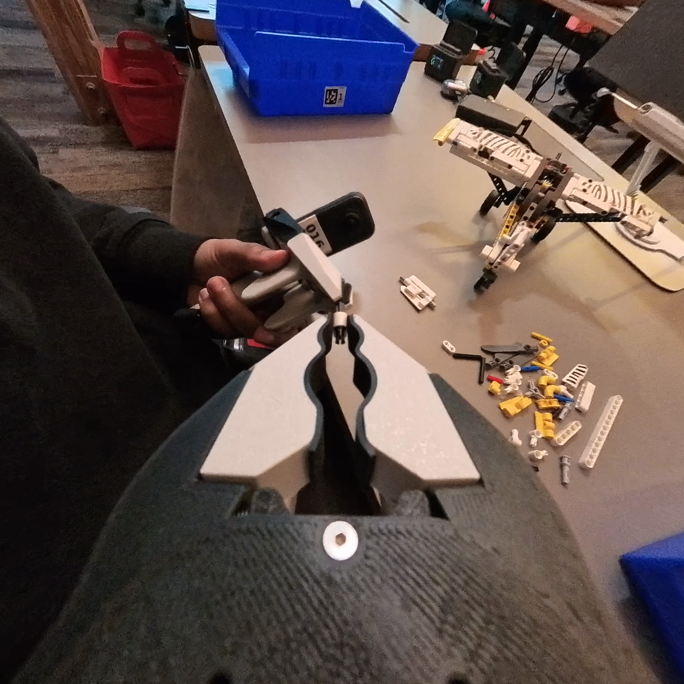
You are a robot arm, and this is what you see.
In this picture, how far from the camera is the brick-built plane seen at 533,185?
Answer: The depth is 34.3 cm.
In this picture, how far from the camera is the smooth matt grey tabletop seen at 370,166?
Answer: The depth is 46.2 cm.
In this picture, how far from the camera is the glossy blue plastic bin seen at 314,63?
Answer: The depth is 44.1 cm.
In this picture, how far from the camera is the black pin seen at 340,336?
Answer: The depth is 14.4 cm.
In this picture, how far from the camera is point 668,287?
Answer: The depth is 42.4 cm.
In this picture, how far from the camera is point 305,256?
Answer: The depth is 17.4 cm.
